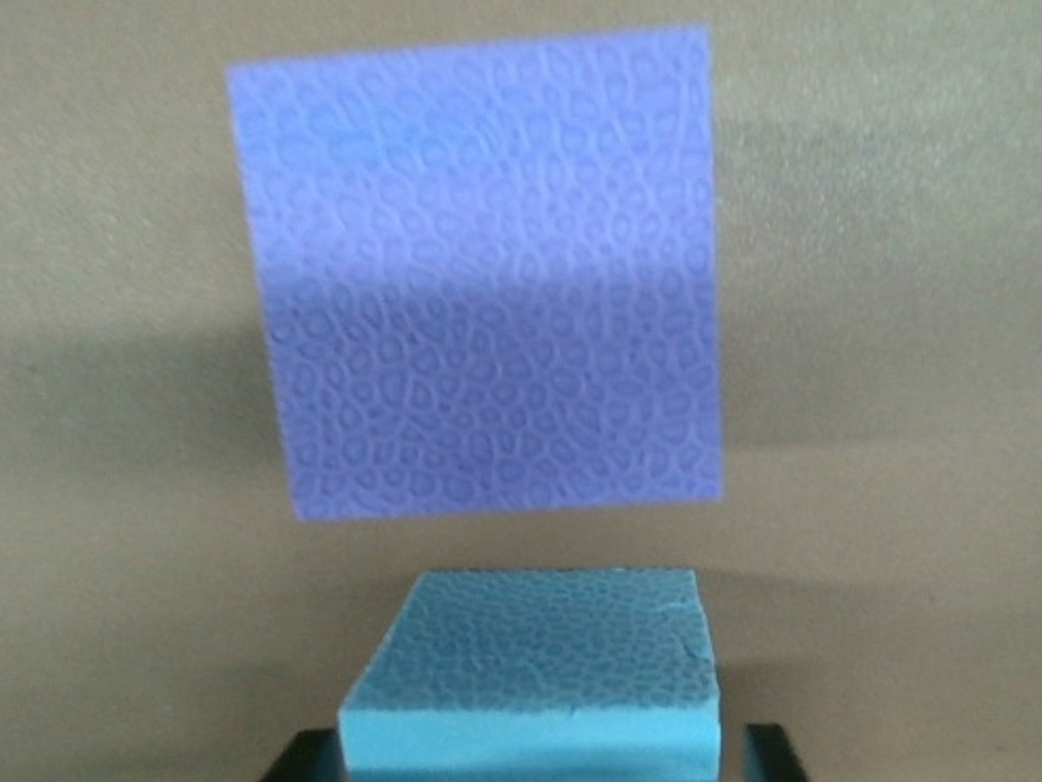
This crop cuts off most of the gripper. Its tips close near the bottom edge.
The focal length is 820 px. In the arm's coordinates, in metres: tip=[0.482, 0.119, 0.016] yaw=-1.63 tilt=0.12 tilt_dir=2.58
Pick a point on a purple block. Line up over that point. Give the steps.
Purple block: at (482, 227)
Going straight down, the gripper lands at: (545, 770)
Gap right in the image ~ -0.010 m
Gap up in the image ~ 0.107 m
Image right, in the arm's axes = (cos(yaw), sin(yaw)) = (cos(-1.63), sin(-1.63)) = (-0.059, -0.998)
Image up, in the arm's axes = (-sin(yaw), cos(yaw)) = (0.998, -0.059)
Move = gap right * image right + gap up * image up = -0.010 * (-0.059, -0.998) + 0.107 * (0.998, -0.059) = (0.107, 0.004) m
New position = tip + move = (0.482, 0.119) + (0.107, 0.004) = (0.589, 0.123) m
Distance to move = sqrt(0.107**2 + 0.004**2) = 0.107 m
Lined up to begin with (within 0.02 m)? 0.107 >= 0.02, so no
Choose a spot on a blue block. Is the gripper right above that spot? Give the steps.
Blue block: at (531, 723)
Going straight down, the gripper lands at: (545, 770)
Gap right in the image ~ 0.002 m
Gap up in the image ~ 0.029 m
Image right, in the arm's axes = (cos(yaw), sin(yaw)) = (cos(-1.63), sin(-1.63)) = (-0.059, -0.998)
Image up, in the arm's axes = (-sin(yaw), cos(yaw)) = (0.998, -0.059)
Move = gap right * image right + gap up * image up = 0.002 * (-0.059, -0.998) + 0.029 * (0.998, -0.059) = (0.029, -0.004) m
New position = tip + move = (0.482, 0.119) + (0.029, -0.004) = (0.511, 0.115) m
Distance to move = sqrt(0.029**2 + (-0.004)**2) = 0.029 m
Lined up (within 0.02 m)? 0.029 >= 0.02, so no
